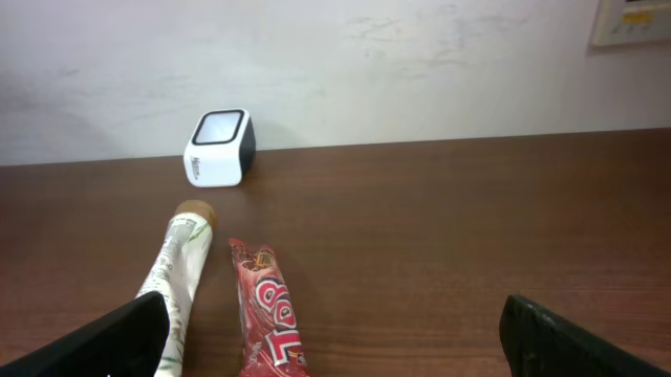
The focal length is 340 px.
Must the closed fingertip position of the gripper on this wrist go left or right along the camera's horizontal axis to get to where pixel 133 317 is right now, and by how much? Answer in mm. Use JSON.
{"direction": "left", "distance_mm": 47}

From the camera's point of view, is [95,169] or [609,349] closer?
[609,349]

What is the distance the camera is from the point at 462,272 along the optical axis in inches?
12.84

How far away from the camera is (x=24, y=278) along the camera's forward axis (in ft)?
1.27

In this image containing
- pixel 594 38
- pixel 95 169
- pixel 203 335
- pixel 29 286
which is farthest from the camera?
pixel 95 169

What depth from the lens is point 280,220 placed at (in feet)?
1.43

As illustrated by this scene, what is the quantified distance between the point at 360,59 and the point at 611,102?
0.42 metres

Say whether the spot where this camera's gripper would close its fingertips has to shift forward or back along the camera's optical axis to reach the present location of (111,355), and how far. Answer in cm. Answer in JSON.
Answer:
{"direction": "back", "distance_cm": 2.3}

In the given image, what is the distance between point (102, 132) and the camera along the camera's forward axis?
0.67 m

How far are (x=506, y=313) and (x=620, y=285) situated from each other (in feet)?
0.95

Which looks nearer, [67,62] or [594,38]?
[594,38]

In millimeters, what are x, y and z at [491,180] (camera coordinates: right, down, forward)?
(220, -9, 470)

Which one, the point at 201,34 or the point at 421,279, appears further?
the point at 201,34

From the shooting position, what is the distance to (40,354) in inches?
2.39

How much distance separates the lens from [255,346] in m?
0.25

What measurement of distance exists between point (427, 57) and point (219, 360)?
1.658 ft

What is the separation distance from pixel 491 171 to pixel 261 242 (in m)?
0.34

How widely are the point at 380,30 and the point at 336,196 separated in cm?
27.3

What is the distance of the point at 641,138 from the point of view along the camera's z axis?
539 millimetres

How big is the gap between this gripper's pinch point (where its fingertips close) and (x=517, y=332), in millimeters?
49

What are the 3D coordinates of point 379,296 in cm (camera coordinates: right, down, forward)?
(4.2, 10.0, 31.1)

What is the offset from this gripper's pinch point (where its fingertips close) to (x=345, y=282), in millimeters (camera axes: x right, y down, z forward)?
(13, 58, 236)

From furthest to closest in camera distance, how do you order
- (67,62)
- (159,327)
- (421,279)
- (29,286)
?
(67,62), (29,286), (421,279), (159,327)

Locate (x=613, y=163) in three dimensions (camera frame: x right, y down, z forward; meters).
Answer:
(0.399, -0.033, 0.478)

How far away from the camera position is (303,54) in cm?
56.1

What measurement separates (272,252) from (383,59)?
373 millimetres

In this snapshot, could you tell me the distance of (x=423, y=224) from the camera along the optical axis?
15.72 inches
